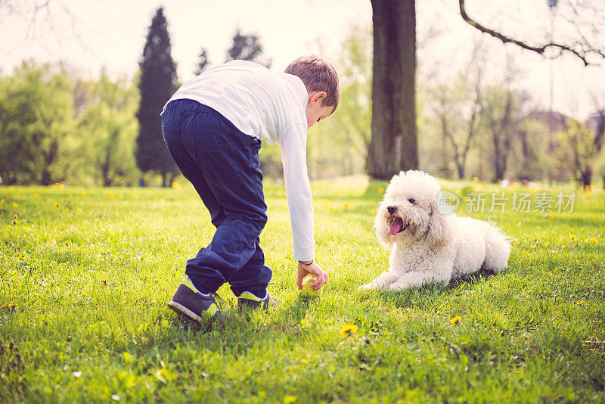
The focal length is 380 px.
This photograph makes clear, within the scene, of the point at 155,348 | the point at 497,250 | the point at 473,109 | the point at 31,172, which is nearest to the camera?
the point at 155,348

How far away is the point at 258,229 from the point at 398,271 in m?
1.52

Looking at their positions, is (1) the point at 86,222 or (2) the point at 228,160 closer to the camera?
(2) the point at 228,160

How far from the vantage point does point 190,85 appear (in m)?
2.54

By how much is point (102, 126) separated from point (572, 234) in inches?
1434

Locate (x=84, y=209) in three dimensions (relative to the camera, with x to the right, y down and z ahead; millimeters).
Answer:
(-3551, 117, 6176)

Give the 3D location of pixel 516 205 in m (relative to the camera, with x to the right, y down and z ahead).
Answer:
(4.88, 0.08, 8.67)

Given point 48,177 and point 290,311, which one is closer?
point 290,311

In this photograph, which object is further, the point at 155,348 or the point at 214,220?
the point at 214,220

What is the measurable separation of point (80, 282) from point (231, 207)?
5.05ft

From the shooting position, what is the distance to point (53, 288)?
2.89 metres

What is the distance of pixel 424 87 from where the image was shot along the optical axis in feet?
105

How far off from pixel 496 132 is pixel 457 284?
131 feet

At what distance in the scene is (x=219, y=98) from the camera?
7.74 feet

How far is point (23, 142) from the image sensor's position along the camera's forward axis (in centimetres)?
2973

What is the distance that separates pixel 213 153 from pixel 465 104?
37849 mm

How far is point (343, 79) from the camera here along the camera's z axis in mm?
29078

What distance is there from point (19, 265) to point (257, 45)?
34.1 metres

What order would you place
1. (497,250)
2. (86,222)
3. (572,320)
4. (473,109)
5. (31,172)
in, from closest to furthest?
(572,320), (497,250), (86,222), (31,172), (473,109)

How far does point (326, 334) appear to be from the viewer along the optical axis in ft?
7.41

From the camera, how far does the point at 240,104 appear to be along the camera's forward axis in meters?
2.38

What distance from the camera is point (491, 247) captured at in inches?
146

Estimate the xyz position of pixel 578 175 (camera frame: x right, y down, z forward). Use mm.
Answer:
(20886, -1977, 28750)
